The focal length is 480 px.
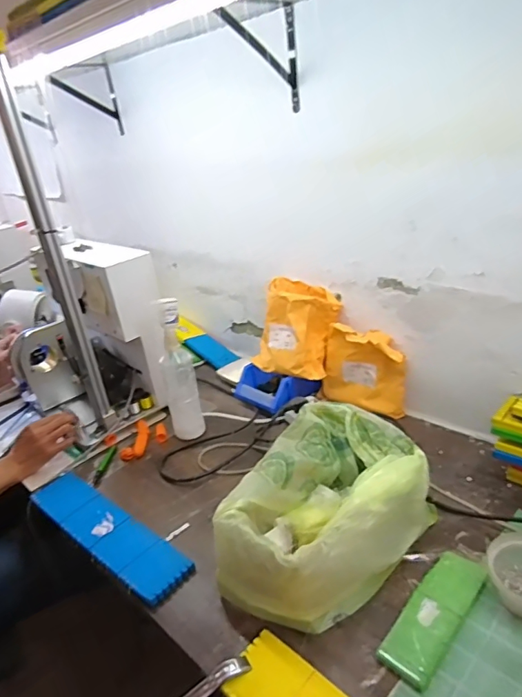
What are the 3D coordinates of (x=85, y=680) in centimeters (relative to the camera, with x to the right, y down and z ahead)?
(-45.5, 86.4, 119.9)

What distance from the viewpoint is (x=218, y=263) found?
1212mm

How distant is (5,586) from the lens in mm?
883

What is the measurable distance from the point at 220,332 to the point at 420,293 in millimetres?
616

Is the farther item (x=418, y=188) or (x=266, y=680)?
(x=418, y=188)

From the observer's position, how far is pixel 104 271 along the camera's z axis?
88.5cm

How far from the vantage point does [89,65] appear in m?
1.203

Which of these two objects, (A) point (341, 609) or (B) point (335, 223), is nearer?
(A) point (341, 609)

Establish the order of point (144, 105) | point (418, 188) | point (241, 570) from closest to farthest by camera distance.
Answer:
point (241, 570) < point (418, 188) < point (144, 105)

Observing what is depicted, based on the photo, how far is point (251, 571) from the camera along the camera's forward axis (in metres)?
0.567

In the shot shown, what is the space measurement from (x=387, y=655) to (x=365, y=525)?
14.1cm

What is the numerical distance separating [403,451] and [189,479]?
0.371 m

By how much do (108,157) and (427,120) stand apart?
893mm

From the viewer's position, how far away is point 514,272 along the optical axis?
72.0 centimetres

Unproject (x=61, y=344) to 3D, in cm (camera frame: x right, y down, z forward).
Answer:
(-44.0, -0.8, 105.2)

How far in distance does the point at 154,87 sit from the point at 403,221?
0.729 m

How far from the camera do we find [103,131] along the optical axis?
1.259 metres

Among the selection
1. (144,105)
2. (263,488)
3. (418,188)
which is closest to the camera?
(263,488)

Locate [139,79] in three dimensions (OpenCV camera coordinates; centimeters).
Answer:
(-29.0, -63.9, 117.4)

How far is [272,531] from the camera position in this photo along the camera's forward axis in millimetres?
652

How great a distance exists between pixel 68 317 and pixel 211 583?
512 mm

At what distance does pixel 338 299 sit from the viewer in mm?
961

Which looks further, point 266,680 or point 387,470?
point 387,470
